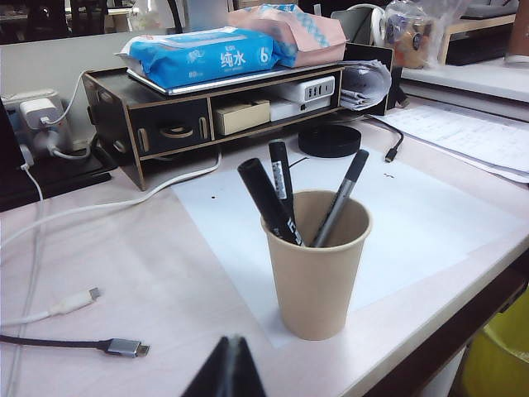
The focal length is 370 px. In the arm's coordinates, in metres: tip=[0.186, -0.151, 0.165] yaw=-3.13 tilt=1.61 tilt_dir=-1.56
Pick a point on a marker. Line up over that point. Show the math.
Marker: at (269, 202)
Where the gripper would land: below the image
Offset right in the image ~ 0.006 m
Offset up in the image ~ 0.140 m
Image right, in the arm's axes = (cos(yaw), sin(yaw)) = (cos(-3.13), sin(-3.13)) = (-1.000, -0.012)
Image up, in the arm's axes = (-sin(yaw), cos(yaw)) = (0.012, -1.000)
Move = offset right * image right + offset up * image up = 0.006 * (-1.000, -0.012) + 0.140 * (0.012, -1.000) = (-0.004, -0.140) m
New position = tip + move = (0.186, -0.151) + (-0.004, -0.140) = (0.182, -0.291) m
Distance to move = sqrt((-0.004)**2 + (-0.140)**2) = 0.140 m
Lined up before moving (within 0.02 m)? 0.140 >= 0.02, so no
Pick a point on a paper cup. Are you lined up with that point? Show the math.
Paper cup: at (317, 270)
Where the gripper would land: below the image
Offset right in the image ~ 0.034 m
Offset up in the image ~ 0.123 m
Image right, in the arm's axes = (cos(yaw), sin(yaw)) = (cos(-3.13), sin(-3.13)) = (-1.000, -0.012)
Image up, in the arm's axes = (-sin(yaw), cos(yaw)) = (0.012, -1.000)
Move = offset right * image right + offset up * image up = 0.034 * (-1.000, -0.012) + 0.123 * (0.012, -1.000) = (-0.033, -0.123) m
New position = tip + move = (0.186, -0.151) + (-0.033, -0.123) = (0.153, -0.274) m
Distance to move = sqrt((-0.033)**2 + (-0.123)**2) = 0.127 m
Lined up (within 0.02 m)? 0.127 >= 0.02, so no
